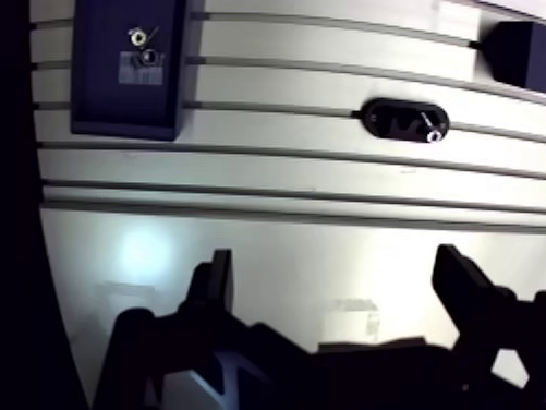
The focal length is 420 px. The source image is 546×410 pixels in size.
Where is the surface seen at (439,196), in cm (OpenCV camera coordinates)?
(20.8, -1.0, 49.3)

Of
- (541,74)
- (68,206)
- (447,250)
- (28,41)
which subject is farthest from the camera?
(68,206)

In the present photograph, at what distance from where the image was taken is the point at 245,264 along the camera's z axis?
0.514 metres

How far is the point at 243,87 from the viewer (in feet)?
1.452

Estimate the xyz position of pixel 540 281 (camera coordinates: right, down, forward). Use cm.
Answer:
(40.9, 11.6, 53.7)

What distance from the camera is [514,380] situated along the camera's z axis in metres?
0.632

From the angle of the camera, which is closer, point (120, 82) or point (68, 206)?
point (120, 82)

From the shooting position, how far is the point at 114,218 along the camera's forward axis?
48.6 cm

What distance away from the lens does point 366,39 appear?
0.421 m

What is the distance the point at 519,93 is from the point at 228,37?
358 millimetres

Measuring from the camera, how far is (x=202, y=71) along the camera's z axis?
435 millimetres

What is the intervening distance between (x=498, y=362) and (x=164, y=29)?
0.712 metres

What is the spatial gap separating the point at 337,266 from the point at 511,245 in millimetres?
253

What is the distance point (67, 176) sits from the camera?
0.478m

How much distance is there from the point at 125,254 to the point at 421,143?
384 millimetres

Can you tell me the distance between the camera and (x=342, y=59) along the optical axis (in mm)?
430

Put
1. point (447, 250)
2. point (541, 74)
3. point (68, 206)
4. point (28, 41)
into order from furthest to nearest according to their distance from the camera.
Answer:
point (68, 206) → point (28, 41) → point (541, 74) → point (447, 250)

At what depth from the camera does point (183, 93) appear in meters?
0.422

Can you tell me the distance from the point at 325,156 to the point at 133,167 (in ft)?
0.740

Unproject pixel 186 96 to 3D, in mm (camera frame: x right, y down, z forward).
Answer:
(-94, -120, 445)

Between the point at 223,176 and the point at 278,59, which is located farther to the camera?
the point at 223,176

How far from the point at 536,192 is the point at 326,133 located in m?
0.309
